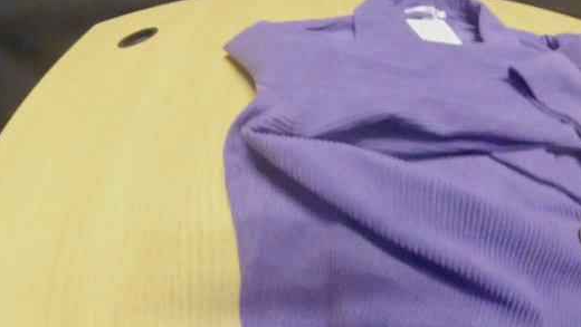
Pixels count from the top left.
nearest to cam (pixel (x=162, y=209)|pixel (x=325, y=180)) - Pixel (x=325, y=180).
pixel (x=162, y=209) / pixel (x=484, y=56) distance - 13 inches.
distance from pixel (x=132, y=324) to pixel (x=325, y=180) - 6 inches.
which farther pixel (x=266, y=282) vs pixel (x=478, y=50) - Pixel (x=478, y=50).
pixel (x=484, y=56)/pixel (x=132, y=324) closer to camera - Pixel (x=132, y=324).
